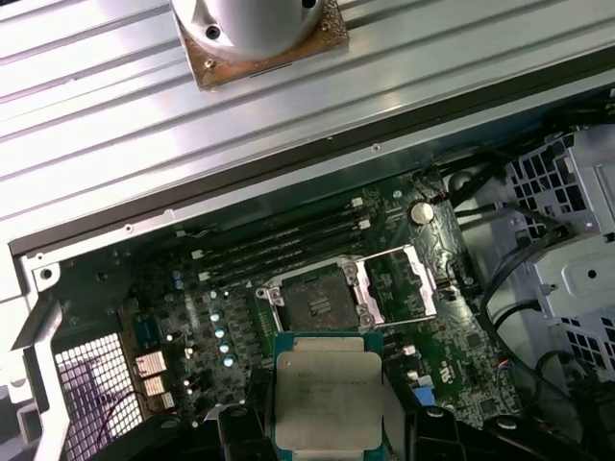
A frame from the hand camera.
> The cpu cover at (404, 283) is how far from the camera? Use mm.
~344 millimetres
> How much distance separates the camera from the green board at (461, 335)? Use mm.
~340 millimetres
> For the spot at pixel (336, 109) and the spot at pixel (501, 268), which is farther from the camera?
The spot at pixel (336, 109)
